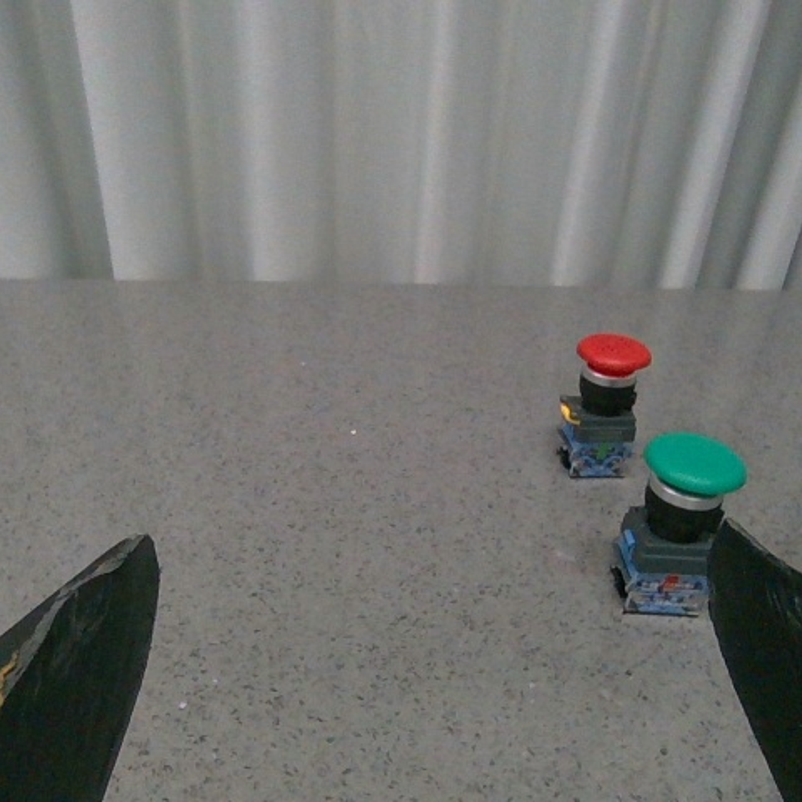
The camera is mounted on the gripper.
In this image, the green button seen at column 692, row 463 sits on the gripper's right.
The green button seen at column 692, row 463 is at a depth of 26.2 cm.
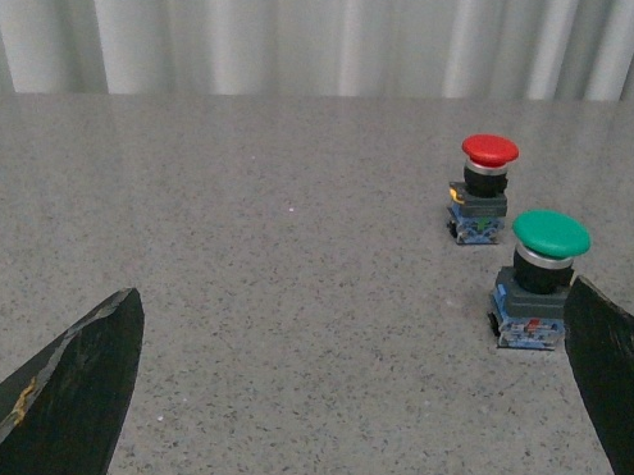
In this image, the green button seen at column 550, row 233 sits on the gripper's right.
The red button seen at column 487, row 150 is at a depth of 35.1 cm.
